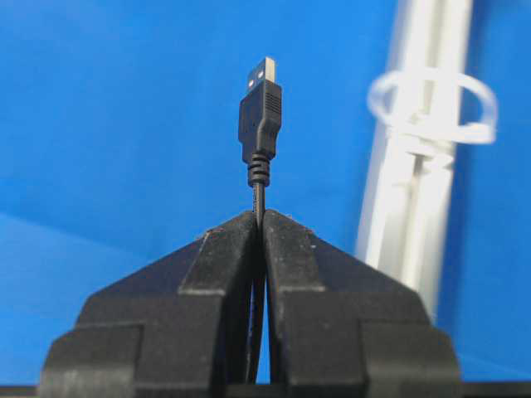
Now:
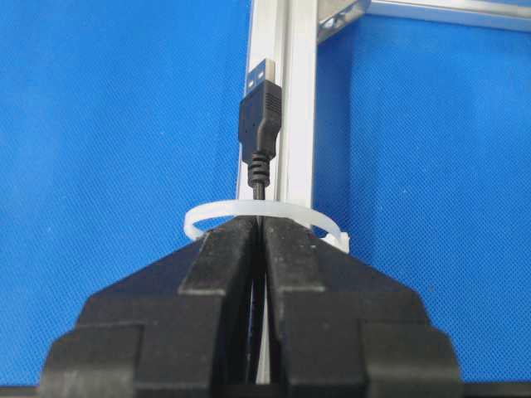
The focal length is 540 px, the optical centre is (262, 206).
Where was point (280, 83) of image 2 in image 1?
[434, 11]
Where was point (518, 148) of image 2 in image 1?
out of view
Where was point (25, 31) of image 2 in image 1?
out of view
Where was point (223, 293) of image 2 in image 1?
on the gripper
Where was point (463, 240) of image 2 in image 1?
out of view
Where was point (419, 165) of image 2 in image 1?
out of view
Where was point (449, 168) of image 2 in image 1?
out of view
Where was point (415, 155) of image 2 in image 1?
out of view
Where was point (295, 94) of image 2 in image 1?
[445, 23]
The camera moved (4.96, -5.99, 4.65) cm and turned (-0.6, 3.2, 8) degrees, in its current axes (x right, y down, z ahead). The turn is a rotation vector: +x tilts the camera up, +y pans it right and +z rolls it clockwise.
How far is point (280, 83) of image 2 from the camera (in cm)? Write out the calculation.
Match in image 1: (434, 11)
Lens distortion: small
Corrected for the turn = (434, 11) rotated by (0.6, -3.2, -8) degrees = (373, -12)
Shift in y = -12 − 83 = -95 px
Pixels from centre = -12 − 206 = -218 px
Depth = (focal length × move down − pixels from centre × move ahead) / shift = (540 × (-5.99) − (-218) × 4.65) / (-95) = (-3234.6 − (-1013.7)) / (-95) = -2220.9 / (-95) = 23.4 cm
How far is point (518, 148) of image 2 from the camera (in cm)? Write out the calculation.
Match in image 1: out of view, so can't triangulate
Depth by eye ≈ 26.2 cm
